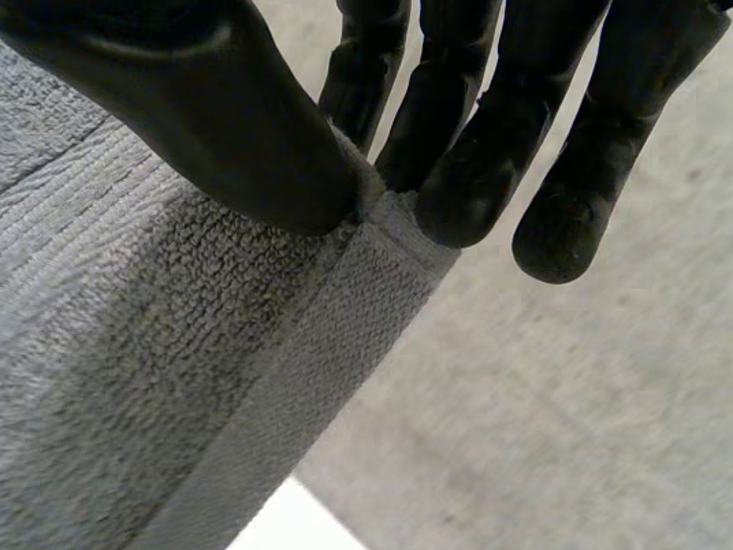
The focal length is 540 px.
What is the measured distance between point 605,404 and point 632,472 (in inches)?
3.18

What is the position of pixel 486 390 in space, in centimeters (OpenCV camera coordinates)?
(14.4, 13.9, 64.2)

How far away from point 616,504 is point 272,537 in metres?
0.388

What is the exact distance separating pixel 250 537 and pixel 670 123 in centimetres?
64.5

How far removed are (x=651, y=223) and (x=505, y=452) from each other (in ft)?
1.022

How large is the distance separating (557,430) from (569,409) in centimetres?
2.8

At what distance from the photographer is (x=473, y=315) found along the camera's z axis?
64.8 centimetres

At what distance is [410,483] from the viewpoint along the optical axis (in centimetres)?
67.0

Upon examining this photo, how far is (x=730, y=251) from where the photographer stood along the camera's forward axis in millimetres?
559

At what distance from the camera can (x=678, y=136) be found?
1.897ft

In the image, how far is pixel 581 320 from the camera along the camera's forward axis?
608 millimetres

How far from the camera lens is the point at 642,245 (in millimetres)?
589

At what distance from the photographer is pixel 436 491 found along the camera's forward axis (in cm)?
66.0

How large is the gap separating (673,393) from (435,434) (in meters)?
0.274

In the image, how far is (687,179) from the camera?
22.63 inches

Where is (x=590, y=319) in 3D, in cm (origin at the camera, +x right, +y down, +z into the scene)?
(25.5, 5.1, 60.5)

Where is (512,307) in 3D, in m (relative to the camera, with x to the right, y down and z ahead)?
(0.173, 0.038, 0.633)

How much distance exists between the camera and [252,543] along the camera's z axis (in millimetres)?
571
